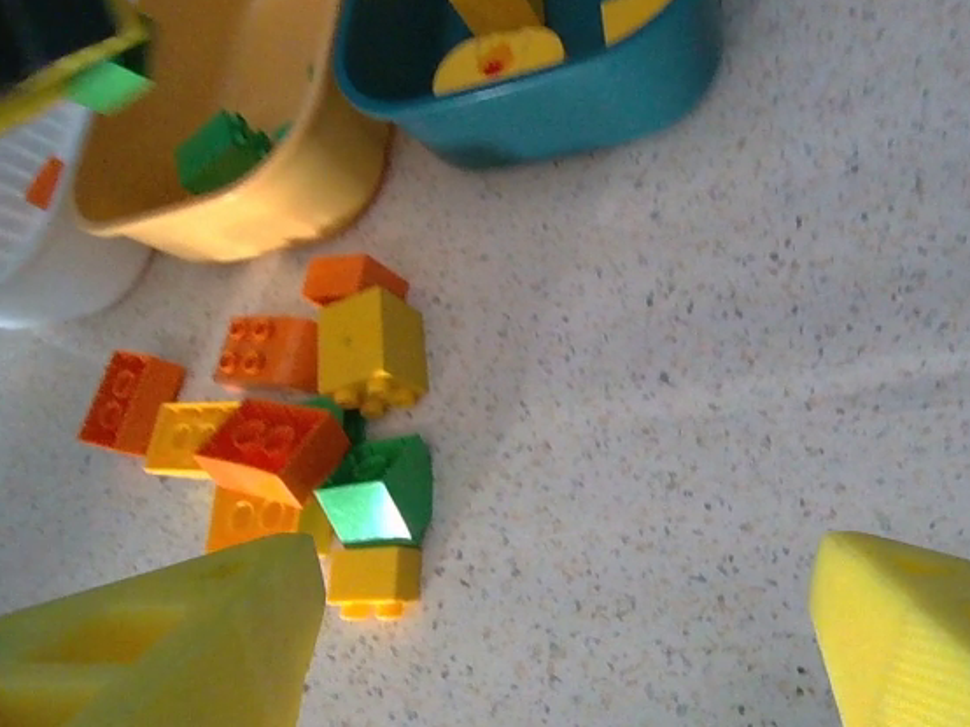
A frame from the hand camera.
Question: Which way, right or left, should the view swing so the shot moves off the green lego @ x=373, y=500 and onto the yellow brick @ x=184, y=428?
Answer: Left

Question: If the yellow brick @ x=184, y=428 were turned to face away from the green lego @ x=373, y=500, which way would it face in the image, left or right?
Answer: Left

